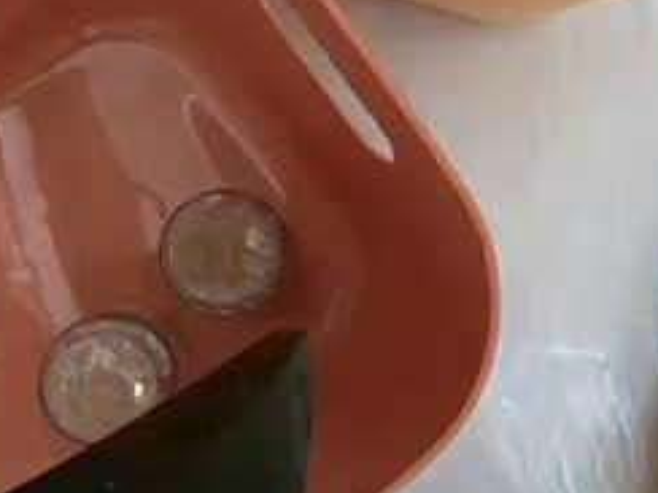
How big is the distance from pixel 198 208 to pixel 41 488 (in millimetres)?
204

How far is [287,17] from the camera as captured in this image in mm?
248

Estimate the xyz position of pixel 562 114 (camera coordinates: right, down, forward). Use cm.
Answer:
(9.4, -5.3, 33.9)

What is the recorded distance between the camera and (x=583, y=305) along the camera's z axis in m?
0.339

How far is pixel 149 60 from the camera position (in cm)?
32.2

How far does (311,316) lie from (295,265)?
2.0 cm

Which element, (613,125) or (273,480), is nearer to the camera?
(273,480)

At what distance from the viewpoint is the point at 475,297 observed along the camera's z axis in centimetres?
22.0

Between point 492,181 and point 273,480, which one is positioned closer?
point 273,480

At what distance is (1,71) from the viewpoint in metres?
0.313

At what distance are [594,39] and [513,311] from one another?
115 mm

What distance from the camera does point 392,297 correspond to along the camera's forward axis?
0.293 meters

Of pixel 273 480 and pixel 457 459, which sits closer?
pixel 273 480

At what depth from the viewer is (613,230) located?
1.115ft

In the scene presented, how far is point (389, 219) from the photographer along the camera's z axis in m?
0.273

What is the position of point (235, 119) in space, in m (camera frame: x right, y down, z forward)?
(-0.032, -0.046, 0.324)

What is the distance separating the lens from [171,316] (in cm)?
32.2

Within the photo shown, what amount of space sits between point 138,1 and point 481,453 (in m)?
0.207

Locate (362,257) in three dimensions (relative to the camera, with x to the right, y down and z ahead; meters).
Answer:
(0.013, 0.004, 0.315)

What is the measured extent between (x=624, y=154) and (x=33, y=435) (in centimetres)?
24.2
